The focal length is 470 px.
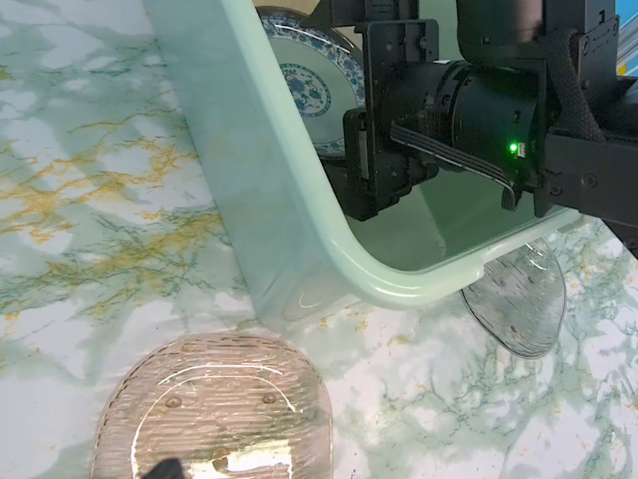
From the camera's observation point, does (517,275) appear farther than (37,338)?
Yes

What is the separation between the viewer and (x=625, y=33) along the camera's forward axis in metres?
0.670

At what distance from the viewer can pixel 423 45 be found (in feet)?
0.961

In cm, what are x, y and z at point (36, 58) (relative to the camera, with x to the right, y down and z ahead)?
(-20.0, -12.6, 38.6)

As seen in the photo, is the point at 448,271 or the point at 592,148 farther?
the point at 448,271

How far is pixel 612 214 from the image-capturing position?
19.1cm

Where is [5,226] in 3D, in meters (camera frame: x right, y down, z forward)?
(-0.191, -0.010, 0.343)

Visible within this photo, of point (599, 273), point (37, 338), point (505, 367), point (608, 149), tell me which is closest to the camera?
point (608, 149)

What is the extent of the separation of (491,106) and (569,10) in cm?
5.5

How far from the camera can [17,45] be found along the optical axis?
38.4 centimetres

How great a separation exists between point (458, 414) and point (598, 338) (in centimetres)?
23.0

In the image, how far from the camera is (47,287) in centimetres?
34.0

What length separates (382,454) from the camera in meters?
0.376

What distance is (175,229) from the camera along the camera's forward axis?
0.380 m

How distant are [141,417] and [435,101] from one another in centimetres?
26.0

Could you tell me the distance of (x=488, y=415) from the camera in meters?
0.421

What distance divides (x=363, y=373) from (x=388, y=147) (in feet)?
0.606

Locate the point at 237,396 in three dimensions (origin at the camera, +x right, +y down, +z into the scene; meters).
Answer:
(-0.052, 0.102, 0.355)

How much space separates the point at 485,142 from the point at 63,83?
318 mm

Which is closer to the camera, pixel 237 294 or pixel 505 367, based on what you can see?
pixel 237 294

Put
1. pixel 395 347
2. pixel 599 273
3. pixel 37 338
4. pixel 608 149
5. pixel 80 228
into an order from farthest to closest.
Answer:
pixel 599 273 > pixel 395 347 > pixel 80 228 > pixel 37 338 > pixel 608 149

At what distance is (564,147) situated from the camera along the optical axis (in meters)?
0.194

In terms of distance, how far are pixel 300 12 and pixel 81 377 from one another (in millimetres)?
314
